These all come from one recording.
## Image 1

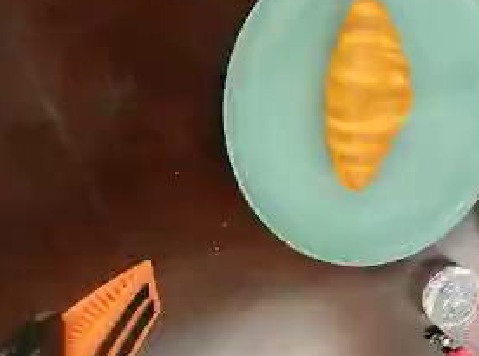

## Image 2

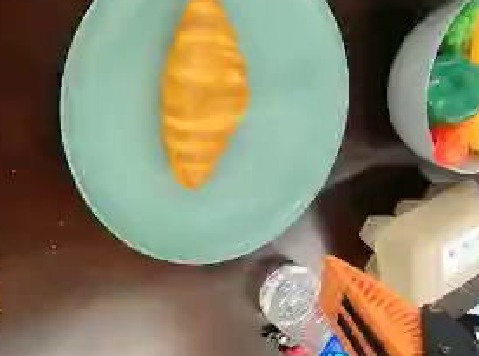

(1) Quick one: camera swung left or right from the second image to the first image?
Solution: left
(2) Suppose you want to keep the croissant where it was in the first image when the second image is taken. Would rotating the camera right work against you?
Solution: yes
